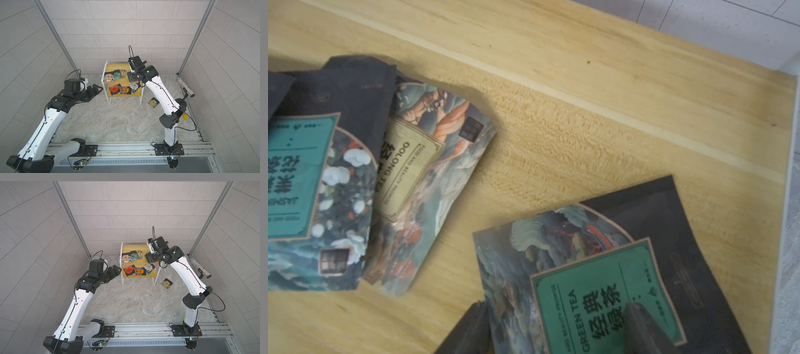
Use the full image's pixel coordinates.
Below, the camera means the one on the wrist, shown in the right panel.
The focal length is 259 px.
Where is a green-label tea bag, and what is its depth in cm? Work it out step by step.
Location: (597, 281)
Edge pixels: (492, 340), (713, 277)
Apparent size = sqrt((713 - 492)^2 + (340 - 277)^2) = 230 px
Real size: about 8.8 cm
Distance from the camera = focal length * real size / apparent size = 259 * 8.8 / 230 = 9.9 cm
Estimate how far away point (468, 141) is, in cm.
11.2
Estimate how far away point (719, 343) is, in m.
0.097
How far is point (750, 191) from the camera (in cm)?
11.7
